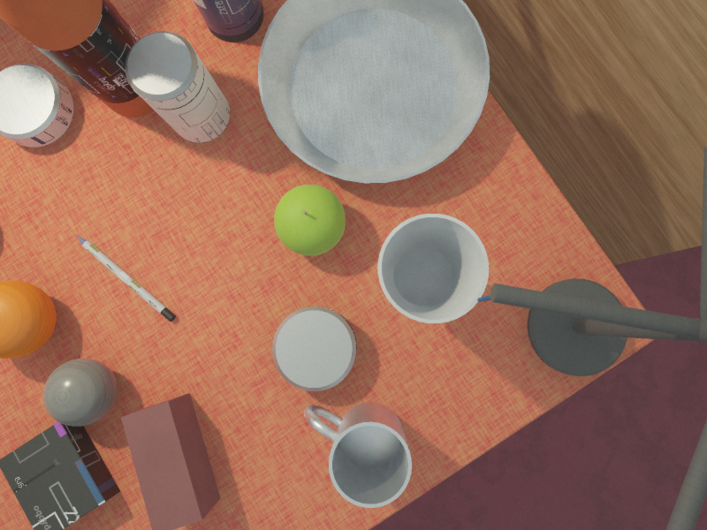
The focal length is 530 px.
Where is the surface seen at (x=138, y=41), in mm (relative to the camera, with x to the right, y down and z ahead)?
(-194, -201, 481)

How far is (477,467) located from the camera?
3.743ft

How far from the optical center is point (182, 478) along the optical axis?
0.50 meters

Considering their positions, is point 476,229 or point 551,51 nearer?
point 476,229

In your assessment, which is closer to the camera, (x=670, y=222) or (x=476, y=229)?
(x=476, y=229)

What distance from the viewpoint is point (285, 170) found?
0.59m

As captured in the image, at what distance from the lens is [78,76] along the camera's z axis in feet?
1.65

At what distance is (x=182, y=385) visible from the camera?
0.57 metres

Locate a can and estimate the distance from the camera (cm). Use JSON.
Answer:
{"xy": [314, 348], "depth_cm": 53.3}

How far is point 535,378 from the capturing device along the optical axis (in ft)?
1.83

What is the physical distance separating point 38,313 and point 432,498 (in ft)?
2.94

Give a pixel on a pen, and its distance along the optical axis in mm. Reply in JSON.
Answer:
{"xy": [127, 279], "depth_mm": 573}

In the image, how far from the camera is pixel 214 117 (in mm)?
554

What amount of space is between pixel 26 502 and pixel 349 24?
0.60m

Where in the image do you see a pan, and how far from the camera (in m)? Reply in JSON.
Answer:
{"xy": [373, 83], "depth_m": 0.593}

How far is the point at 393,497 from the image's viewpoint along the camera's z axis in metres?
0.44

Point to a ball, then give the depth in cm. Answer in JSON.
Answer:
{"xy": [79, 392], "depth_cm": 50.8}

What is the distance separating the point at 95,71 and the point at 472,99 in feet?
1.22

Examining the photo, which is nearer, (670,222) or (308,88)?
(308,88)

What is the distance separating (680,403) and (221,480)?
3.360 ft

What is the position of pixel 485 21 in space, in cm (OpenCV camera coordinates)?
(26.1, -48.1, 105.2)
